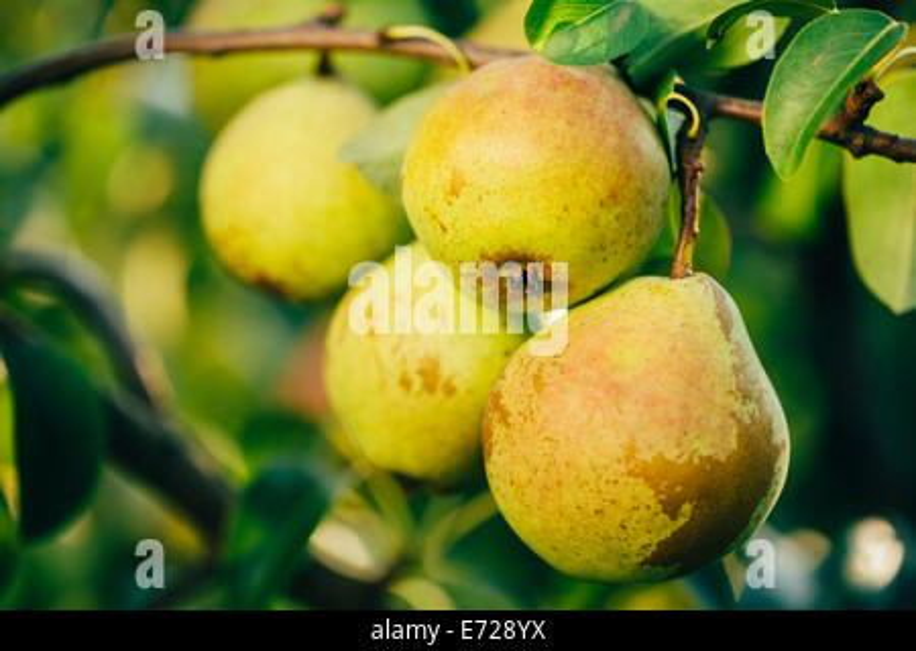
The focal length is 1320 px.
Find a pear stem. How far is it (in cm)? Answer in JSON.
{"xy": [689, 196], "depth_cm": 30.6}
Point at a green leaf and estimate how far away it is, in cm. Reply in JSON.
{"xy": [821, 78], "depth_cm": 28.8}
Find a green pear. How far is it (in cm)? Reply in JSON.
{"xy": [638, 434], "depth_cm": 28.3}
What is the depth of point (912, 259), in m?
0.350
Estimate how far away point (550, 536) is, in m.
0.298
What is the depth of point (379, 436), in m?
0.351
